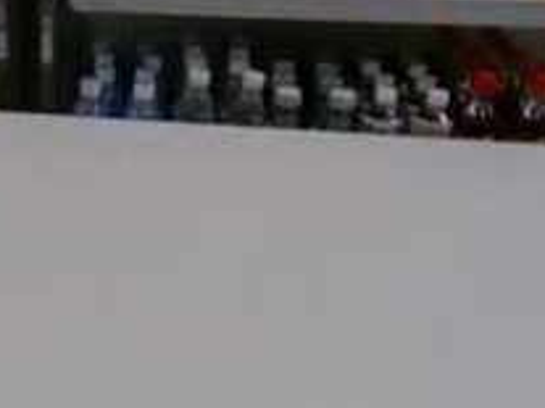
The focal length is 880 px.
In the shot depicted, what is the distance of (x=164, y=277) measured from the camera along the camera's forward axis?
0.446m

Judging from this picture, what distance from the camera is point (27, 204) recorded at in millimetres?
497

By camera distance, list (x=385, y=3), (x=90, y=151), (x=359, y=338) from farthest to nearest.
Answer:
(x=385, y=3) > (x=90, y=151) > (x=359, y=338)

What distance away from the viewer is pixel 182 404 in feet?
1.183

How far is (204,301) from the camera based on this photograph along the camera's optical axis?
1.422ft

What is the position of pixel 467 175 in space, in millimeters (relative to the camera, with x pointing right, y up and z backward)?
(117, 16, -599)

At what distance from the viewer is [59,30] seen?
4.114ft

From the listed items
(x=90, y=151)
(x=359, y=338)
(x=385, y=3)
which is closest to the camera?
(x=359, y=338)

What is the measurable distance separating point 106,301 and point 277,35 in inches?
47.02

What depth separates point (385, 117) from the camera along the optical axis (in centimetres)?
141.3

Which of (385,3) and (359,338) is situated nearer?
(359,338)

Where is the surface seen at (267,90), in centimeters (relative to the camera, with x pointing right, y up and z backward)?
(-1.7, 17.8, -146.0)

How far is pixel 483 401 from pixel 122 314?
0.162 m

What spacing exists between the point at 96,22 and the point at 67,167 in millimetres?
1022

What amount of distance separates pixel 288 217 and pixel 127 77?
0.988 m

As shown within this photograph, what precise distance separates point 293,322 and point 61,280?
0.117 m

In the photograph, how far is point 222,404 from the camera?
1.197 feet

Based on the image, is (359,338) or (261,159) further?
(261,159)

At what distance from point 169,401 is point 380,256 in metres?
0.172

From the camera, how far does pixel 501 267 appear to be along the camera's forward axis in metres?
0.500

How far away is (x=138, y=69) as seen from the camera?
1.462 metres

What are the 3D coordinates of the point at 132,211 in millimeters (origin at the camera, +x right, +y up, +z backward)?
(-81, -4, -506)
